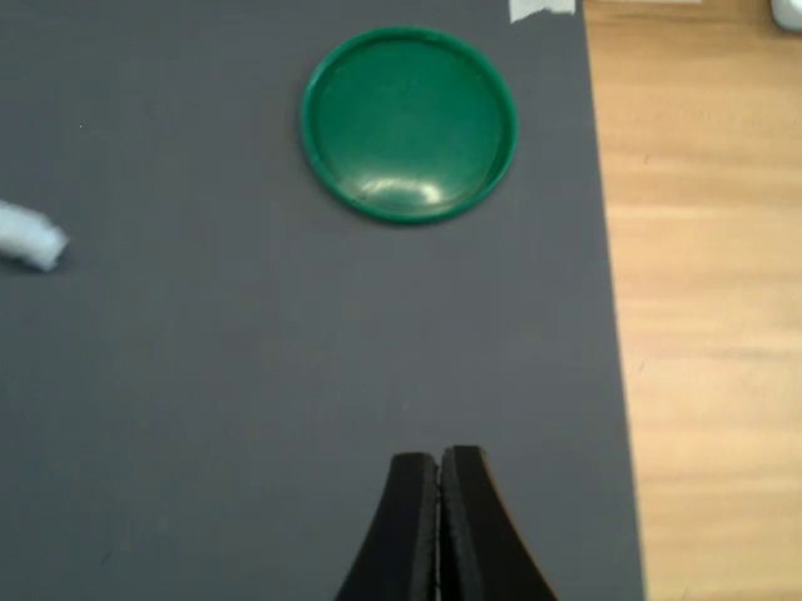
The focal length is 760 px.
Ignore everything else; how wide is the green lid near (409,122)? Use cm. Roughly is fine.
9
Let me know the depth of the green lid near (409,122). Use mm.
319
